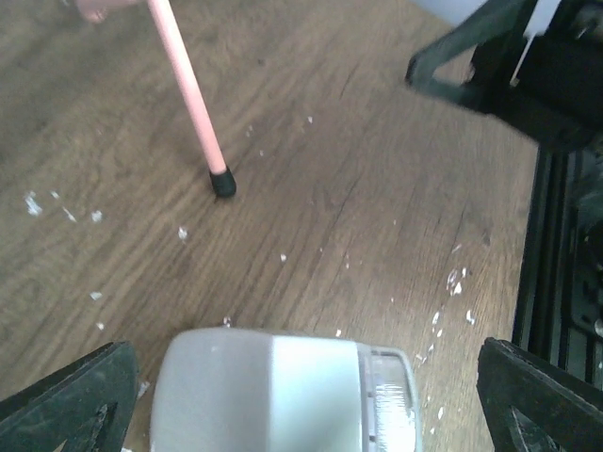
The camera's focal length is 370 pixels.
Of the spot at pixel (x=173, y=332) and the spot at pixel (x=350, y=132), the one in front from the camera's view is the spot at pixel (x=173, y=332).
The spot at pixel (x=371, y=311) appears at a camera distance of 318mm.
The estimated distance from the spot at pixel (x=350, y=132) to the spot at pixel (x=527, y=361) is 340mm.
Along the camera's viewing axis, the spot at pixel (x=341, y=293) is 317mm out.
A straight line from the spot at pixel (x=371, y=311) to the spot at pixel (x=341, y=293) would be 31mm long.
